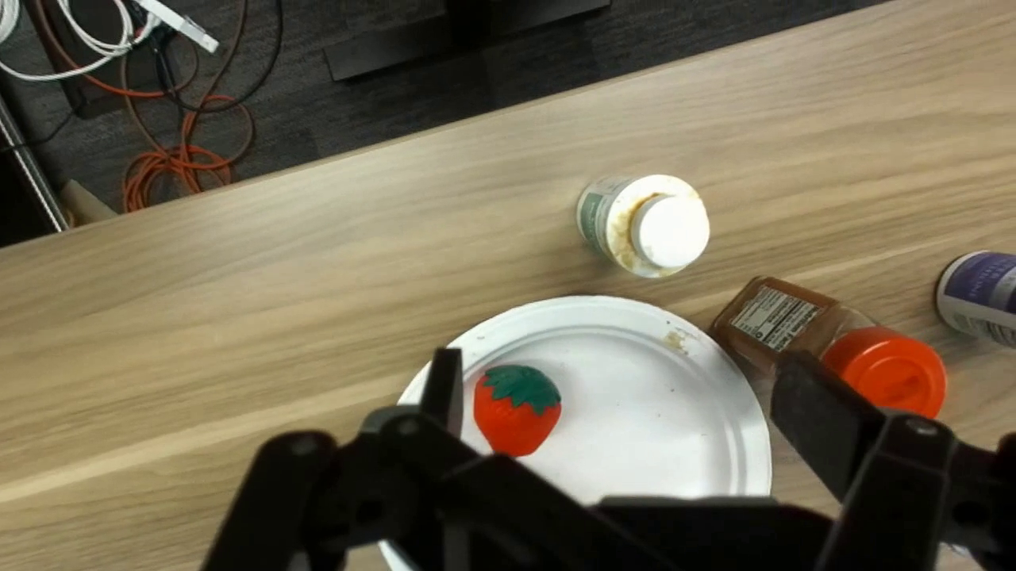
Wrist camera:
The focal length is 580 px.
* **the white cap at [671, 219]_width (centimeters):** 2.9
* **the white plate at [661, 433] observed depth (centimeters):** 33.2
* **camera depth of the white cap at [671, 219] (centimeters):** 21.4
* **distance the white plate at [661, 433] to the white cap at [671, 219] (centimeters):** 16.2
